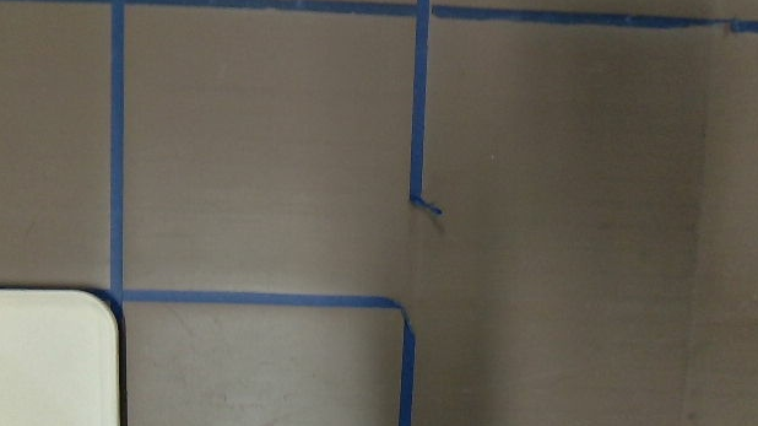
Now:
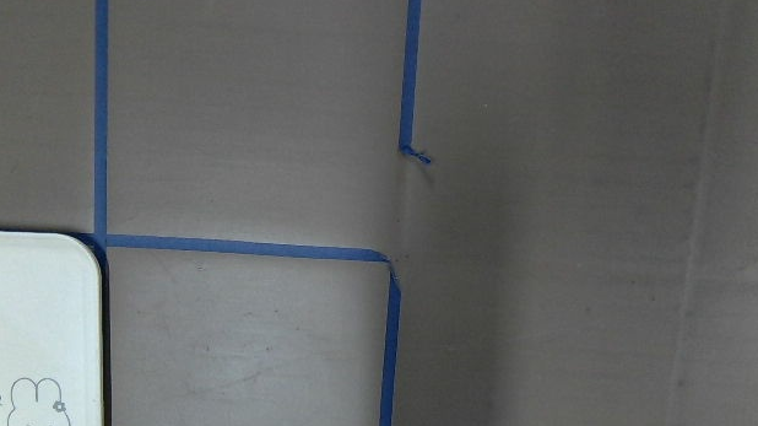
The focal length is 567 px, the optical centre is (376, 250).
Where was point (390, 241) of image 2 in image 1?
[403, 287]
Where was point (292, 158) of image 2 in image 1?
[305, 210]
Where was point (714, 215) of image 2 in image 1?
[715, 254]
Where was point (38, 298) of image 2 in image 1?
[55, 354]
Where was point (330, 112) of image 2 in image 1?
[342, 164]
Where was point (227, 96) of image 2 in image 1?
[241, 151]
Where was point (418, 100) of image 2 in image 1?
[427, 150]
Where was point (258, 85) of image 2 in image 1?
[271, 139]
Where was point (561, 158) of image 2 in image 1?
[566, 204]
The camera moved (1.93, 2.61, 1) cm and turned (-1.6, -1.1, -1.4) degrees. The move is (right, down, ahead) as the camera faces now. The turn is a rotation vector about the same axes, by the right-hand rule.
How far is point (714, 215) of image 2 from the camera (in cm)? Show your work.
In image 1: (715, 254)
Lens distortion: small
Without the rotation = (715, 254) rotated by (1.6, 1.1, 1.4) degrees = (730, 247)
Parallax in y = 247 - 215 = 32 px
Pixels from centre = 247 - 250 = -3 px
Depth = (focal length * move down - pixels from centre * move ahead) / parallax = (567 * 2.61 - (-3) * 1) / 32 = (1479.87 - (-3)) / 32 = 1482.87 / 32 = 46.3 cm
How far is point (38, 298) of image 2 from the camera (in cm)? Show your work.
In image 1: (55, 354)
Lens distortion: small
Without the rotation = (55, 354) rotated by (1.6, 1.1, 1.4) degrees = (68, 329)
Parallax in y = 329 - 298 = 31 px
Pixels from centre = 329 - 250 = 79 px
Depth = (focal length * move down - pixels from centre * move ahead) / parallax = (567 * 2.61 - 79 * 1) / 31 = (1479.87 - 79) / 31 = 1400.87 / 31 = 45.2 cm
